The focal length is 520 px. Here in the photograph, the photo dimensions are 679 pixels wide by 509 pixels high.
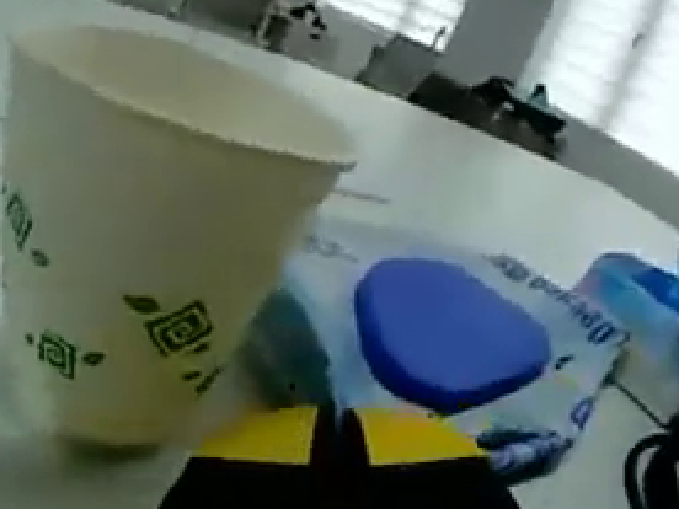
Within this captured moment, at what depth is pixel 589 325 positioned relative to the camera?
0.251 m

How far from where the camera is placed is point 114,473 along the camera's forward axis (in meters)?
0.107

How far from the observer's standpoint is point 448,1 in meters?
3.209

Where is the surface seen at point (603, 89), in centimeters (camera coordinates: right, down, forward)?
(131.7, -77.3, 224.6)

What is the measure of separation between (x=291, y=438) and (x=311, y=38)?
135.16 inches

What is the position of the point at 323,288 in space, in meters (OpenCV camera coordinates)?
(-0.006, 0.013, 0.191)

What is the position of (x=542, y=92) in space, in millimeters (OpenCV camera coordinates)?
(935, -719, 2173)

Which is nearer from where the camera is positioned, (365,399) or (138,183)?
(138,183)

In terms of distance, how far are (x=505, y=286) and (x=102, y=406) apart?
22.3 cm

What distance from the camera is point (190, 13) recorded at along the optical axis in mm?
2662

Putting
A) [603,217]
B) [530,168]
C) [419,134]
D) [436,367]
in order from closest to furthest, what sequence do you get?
[436,367] → [419,134] → [603,217] → [530,168]

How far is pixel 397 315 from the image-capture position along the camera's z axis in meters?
0.191

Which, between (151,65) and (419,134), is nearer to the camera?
(151,65)

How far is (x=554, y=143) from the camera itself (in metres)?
2.383

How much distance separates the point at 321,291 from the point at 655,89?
2462 millimetres

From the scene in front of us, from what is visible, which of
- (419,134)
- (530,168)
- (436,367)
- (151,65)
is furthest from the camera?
(530,168)

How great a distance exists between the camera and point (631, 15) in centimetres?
210.4

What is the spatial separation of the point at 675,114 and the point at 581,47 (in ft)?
2.210

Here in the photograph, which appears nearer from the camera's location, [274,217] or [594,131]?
[274,217]

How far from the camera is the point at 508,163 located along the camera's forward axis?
0.889m

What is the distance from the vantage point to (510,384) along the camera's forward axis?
18.8 cm

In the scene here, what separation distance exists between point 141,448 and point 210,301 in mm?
55
